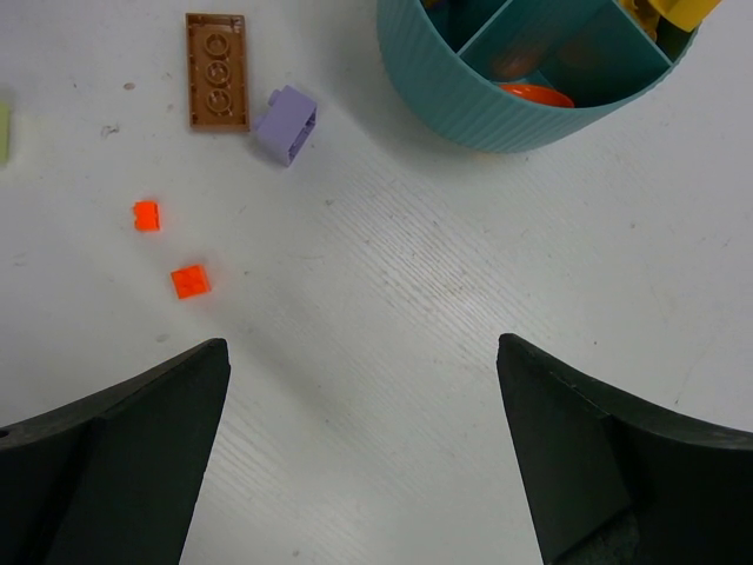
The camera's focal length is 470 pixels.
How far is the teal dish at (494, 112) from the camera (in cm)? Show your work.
True span ≈ 13.5 cm
Opposite edges: (388, 76), (666, 76)
Apparent span = 666 - 388 = 278 px
Distance = focal length * true span / apparent span = 470 * 13.5 / 278 = 22.8 cm
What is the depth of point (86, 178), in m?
0.257
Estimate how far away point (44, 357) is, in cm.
25.4
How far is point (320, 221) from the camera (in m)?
0.278
